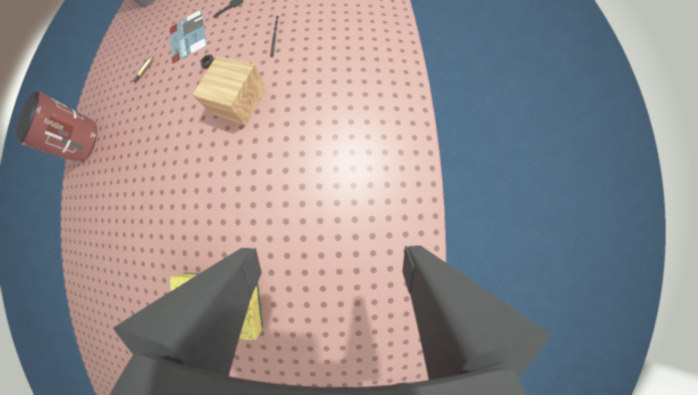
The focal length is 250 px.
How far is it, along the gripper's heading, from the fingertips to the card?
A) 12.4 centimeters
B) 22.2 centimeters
B
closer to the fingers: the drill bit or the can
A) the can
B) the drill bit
B
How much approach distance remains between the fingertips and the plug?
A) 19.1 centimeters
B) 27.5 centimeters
A
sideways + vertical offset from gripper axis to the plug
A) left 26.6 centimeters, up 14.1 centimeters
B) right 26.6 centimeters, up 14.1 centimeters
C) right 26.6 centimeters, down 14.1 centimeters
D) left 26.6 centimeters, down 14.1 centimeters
A
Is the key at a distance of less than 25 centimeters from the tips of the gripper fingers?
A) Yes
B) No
B
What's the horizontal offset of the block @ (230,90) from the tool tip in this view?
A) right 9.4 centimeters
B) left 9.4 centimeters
B
